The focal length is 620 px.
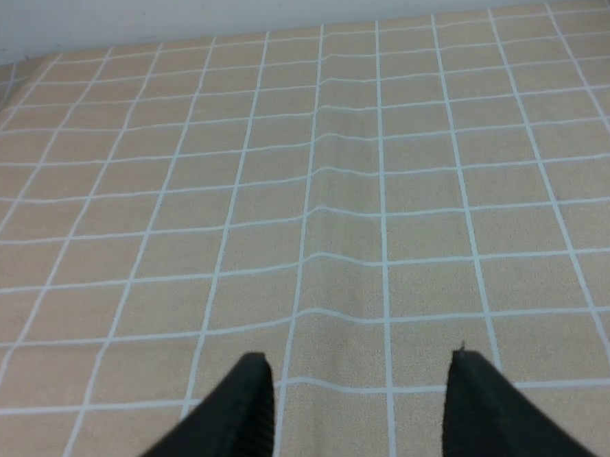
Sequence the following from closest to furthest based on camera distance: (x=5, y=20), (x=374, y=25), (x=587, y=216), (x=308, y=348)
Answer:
(x=308, y=348) < (x=587, y=216) < (x=374, y=25) < (x=5, y=20)

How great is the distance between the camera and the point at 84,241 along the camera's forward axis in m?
0.379

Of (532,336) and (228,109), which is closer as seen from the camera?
(532,336)

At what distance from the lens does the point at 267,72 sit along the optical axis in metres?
0.506

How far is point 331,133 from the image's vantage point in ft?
1.389

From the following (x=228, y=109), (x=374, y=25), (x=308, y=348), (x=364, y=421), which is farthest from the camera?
(x=374, y=25)

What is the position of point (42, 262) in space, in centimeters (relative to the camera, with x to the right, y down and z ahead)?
(-15.1, 2.0, 36.9)

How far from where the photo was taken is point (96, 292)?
34.5 centimetres

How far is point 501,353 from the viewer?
0.896 feet

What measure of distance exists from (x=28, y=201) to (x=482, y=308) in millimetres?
296

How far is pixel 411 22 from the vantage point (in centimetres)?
53.4

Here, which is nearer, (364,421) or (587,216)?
(364,421)

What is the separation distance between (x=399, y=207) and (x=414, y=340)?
0.320 ft

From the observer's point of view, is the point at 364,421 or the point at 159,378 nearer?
the point at 364,421

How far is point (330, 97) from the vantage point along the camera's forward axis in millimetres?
461

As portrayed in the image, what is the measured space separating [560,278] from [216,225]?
0.639 ft

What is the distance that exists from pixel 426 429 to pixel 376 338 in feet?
0.171

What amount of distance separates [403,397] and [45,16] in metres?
0.499

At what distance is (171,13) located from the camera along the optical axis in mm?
572

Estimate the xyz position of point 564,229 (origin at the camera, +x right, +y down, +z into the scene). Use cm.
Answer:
(13.9, 0.0, 32.5)

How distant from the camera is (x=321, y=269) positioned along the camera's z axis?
1.078ft

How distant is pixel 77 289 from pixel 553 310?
250mm

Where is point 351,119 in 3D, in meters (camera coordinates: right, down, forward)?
(0.033, -0.077, 0.436)
